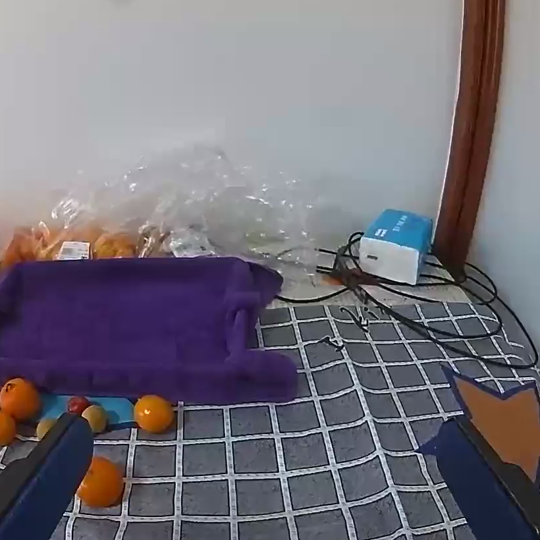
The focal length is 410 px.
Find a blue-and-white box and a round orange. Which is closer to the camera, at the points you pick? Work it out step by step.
Blue-and-white box: pixel (394, 247), depth ~ 54.3 cm
Round orange: pixel (101, 487), depth ~ 26.8 cm
Comparison: 26.8 < 54.3
Answer: round orange
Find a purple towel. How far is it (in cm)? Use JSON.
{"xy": [126, 326], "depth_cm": 45.5}
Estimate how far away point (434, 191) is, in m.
0.68
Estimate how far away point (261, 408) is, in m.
0.37
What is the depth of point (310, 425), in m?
0.35
